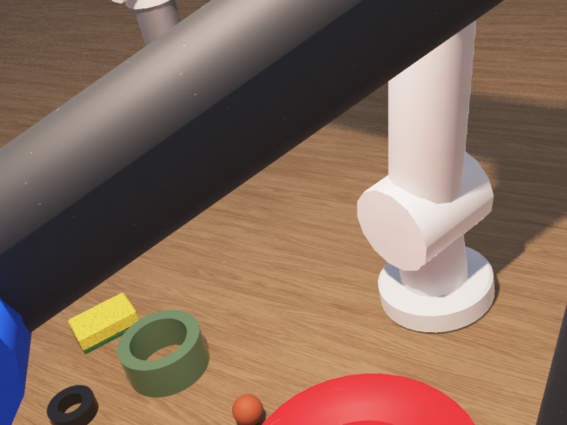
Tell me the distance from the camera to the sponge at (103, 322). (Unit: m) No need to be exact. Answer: About 1.06 metres from the camera.
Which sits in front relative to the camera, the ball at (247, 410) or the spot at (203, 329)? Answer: The ball at (247, 410) is closer.
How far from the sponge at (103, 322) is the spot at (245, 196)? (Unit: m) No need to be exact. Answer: Somewhere around 0.36 metres.
